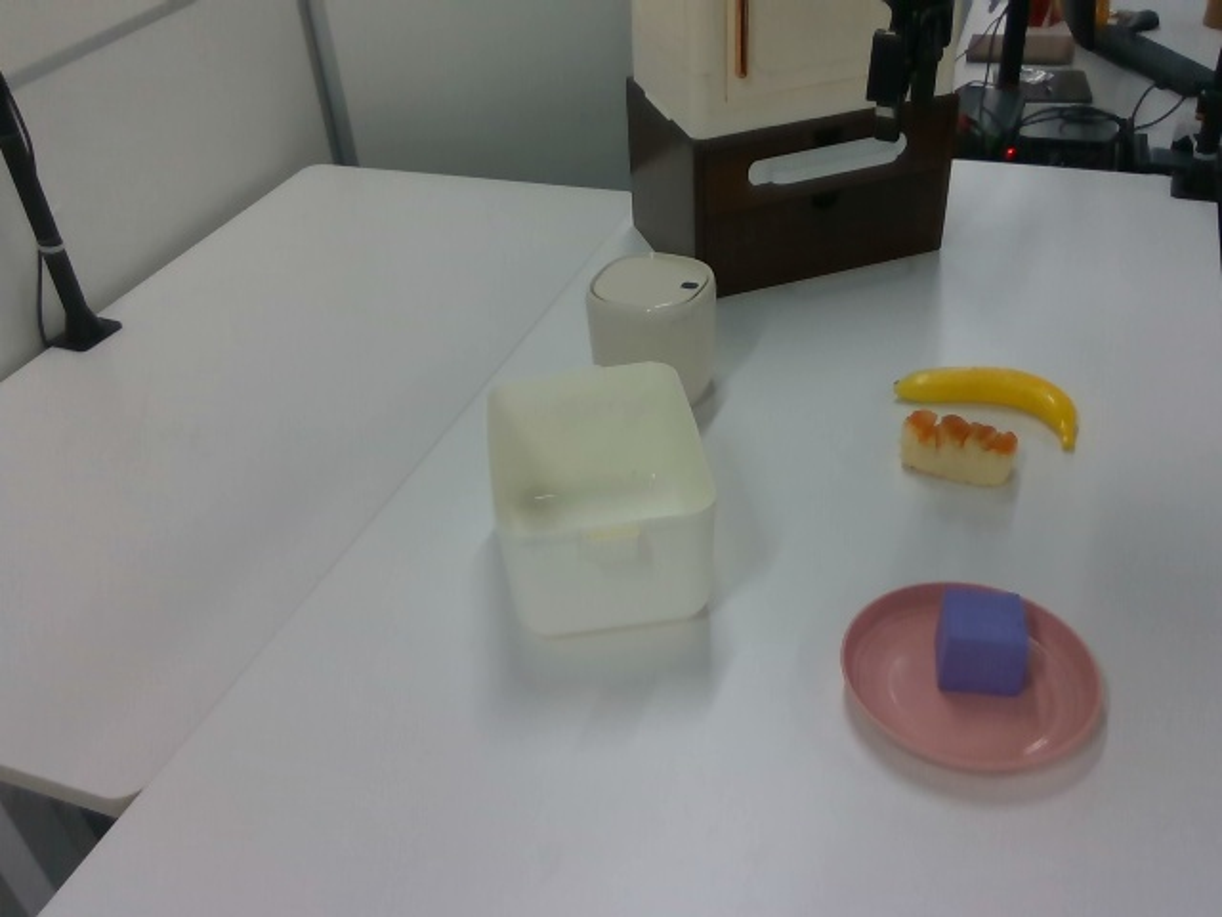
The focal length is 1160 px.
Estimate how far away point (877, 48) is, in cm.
99.6
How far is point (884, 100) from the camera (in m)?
1.015
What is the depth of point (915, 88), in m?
1.119
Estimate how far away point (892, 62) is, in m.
0.994
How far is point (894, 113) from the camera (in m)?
1.044
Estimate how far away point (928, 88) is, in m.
1.112
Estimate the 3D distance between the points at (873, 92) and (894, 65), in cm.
3.1
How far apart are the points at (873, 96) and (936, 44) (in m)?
0.102
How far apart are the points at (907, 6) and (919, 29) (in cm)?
3.3
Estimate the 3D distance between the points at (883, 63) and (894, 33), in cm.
2.7
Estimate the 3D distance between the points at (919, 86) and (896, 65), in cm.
13.3
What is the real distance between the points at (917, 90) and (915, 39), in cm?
10.6
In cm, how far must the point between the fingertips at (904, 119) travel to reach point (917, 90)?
4.5
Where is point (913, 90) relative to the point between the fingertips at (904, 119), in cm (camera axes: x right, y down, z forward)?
1.5, -3.5, 2.5
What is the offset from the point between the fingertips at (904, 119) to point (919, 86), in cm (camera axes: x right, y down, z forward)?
2.0, -3.7, 2.0
